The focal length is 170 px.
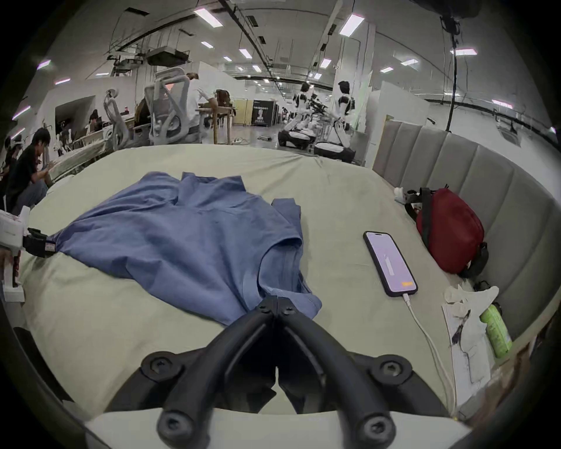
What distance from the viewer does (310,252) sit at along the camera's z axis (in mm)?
282

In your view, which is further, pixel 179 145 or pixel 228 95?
pixel 228 95

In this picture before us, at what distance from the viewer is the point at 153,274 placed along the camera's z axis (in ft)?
0.593

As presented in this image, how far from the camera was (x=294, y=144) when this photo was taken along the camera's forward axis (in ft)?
10.990

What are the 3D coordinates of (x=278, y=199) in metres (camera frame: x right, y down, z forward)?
(-0.005, -0.055, 0.361)

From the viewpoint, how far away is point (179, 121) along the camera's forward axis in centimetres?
107.9

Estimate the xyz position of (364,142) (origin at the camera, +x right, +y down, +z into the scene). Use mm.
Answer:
(1593, -1567, 2668)

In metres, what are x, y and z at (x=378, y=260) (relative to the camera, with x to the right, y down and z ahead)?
(0.185, 0.066, 0.274)

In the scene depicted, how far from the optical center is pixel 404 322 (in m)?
0.179

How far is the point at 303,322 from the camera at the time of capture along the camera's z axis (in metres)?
0.075

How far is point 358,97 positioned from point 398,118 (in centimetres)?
109.8

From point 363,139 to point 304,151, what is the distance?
1.254 m

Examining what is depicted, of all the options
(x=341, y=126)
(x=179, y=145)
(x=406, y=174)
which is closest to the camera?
(x=406, y=174)

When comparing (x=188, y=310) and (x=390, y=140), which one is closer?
(x=188, y=310)

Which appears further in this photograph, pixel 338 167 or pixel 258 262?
pixel 338 167

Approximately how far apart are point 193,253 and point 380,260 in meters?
0.319

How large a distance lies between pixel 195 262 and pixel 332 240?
246 millimetres

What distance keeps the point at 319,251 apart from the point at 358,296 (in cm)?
10.4

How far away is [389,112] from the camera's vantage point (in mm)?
1970

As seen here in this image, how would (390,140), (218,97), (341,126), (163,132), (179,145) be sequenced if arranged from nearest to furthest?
(390,140)
(179,145)
(163,132)
(218,97)
(341,126)

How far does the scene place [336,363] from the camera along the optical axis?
0.047 m

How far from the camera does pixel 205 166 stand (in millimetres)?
550

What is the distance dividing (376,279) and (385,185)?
0.632 m
